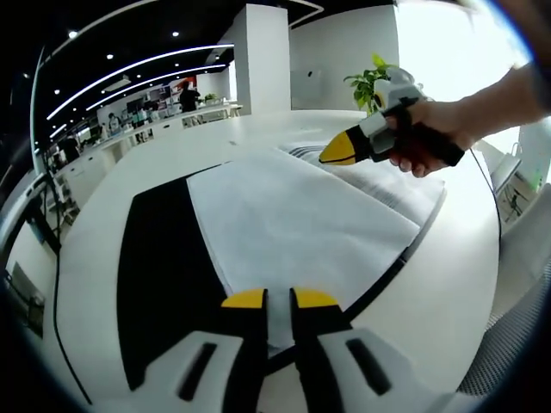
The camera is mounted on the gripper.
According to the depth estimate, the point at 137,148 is 0.648 m from the camera.
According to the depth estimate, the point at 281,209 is 0.199 m from the camera.
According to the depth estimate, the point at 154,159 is 0.428 m from the camera.
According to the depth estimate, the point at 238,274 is 0.135 m from the camera.
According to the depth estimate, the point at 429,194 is 0.199 m from the camera.
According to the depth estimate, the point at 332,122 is 0.698 m from the camera.
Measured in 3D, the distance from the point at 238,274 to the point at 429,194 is 0.273 m.
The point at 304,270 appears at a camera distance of 0.135 m.
